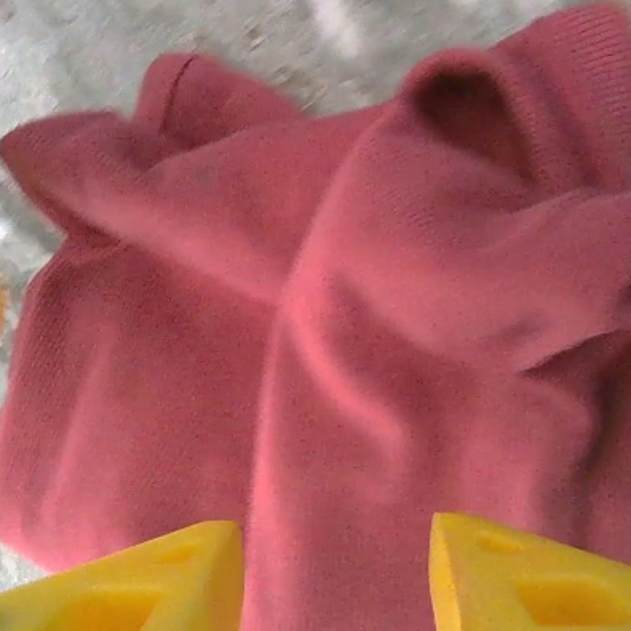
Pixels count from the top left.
From what the wrist cam shows, up or down to be dead-on the cloth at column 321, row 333? Use a full sentence.

In this camera frame, the fingers aim at the cloth once they move up.

i need the depth for the cloth
Use a full sentence.

Seen from the camera, the cloth lies at a depth of 0.132 m.

